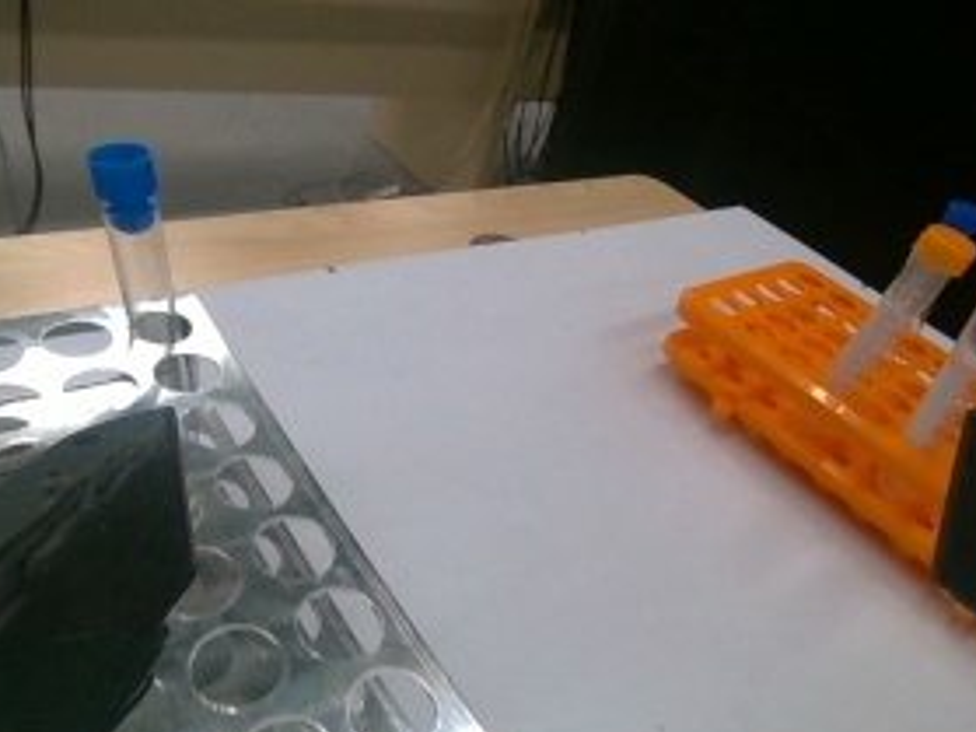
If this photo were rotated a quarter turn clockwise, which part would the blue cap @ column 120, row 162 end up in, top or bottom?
top
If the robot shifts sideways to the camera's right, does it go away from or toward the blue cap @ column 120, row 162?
away from
